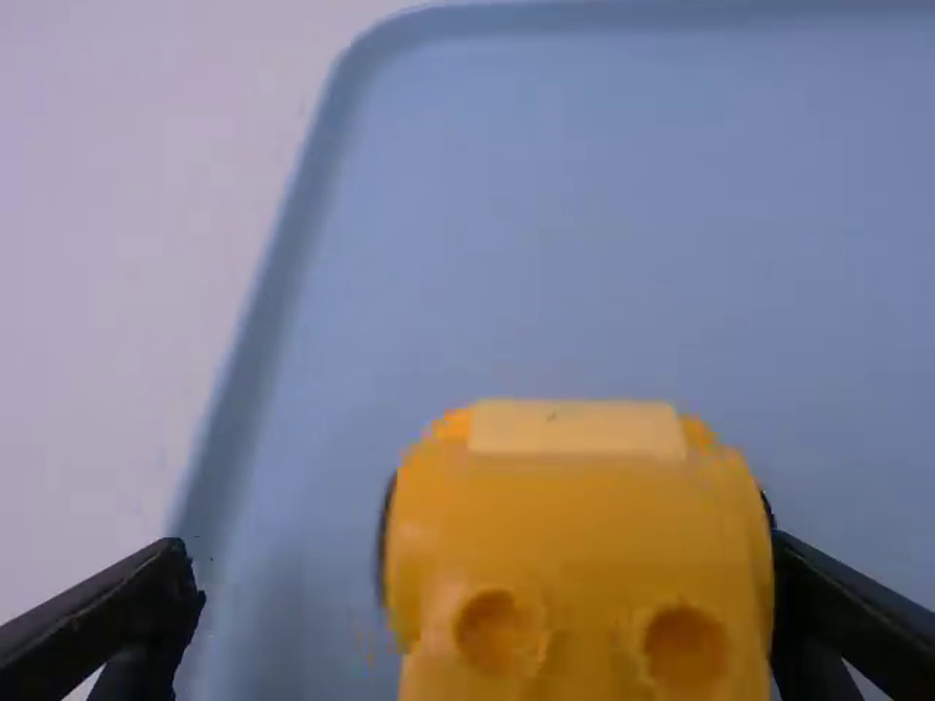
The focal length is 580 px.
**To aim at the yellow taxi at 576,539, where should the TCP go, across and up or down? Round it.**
1 cm to the right, 2 cm up

